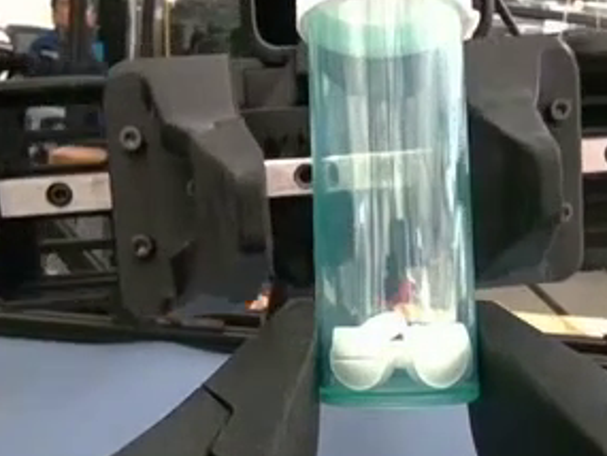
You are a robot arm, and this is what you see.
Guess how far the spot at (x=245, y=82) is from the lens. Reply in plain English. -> Close to 18.1 cm.
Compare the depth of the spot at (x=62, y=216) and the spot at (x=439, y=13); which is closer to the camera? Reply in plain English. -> The spot at (x=439, y=13), I think.
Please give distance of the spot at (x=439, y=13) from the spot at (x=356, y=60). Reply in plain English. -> That's roughly 1.4 cm.
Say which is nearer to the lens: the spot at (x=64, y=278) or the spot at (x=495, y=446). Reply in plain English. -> The spot at (x=495, y=446) is in front.
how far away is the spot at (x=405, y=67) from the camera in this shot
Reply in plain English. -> It's 9.2 cm away.
